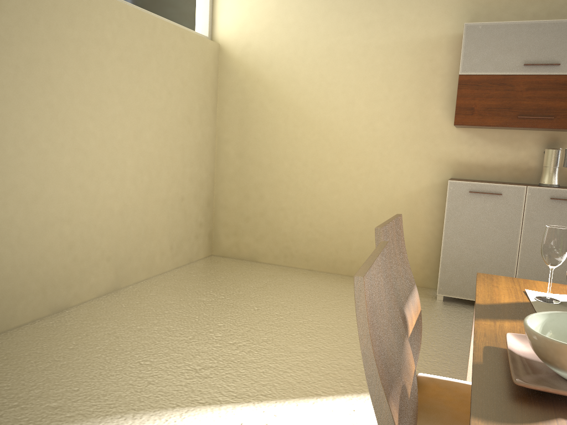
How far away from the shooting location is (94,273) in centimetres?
366

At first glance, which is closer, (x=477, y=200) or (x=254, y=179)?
(x=477, y=200)

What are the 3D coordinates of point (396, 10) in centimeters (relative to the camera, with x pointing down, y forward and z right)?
(-178, 432, 99)

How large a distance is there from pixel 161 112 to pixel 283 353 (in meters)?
2.39

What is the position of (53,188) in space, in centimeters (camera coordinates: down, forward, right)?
(-15, 323, -151)

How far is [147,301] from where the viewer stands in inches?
146

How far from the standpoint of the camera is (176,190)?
454 centimetres

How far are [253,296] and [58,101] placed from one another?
6.59ft

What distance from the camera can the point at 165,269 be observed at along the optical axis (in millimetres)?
4509

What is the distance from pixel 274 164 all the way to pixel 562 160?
253cm

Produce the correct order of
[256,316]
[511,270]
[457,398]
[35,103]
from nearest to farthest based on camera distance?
[457,398]
[35,103]
[256,316]
[511,270]

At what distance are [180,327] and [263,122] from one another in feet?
7.88

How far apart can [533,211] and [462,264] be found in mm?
679

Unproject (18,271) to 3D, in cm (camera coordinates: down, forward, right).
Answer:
(37, 304, -164)

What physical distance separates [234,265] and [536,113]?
9.76 ft

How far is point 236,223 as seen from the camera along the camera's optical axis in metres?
5.15

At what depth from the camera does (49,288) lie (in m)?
3.28

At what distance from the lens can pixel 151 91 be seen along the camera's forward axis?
406 cm

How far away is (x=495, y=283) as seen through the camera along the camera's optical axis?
172 centimetres

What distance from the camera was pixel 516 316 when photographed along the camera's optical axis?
54.2 inches

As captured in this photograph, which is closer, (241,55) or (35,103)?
(35,103)

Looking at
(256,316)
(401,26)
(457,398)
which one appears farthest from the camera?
(401,26)

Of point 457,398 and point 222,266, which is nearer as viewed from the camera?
point 457,398
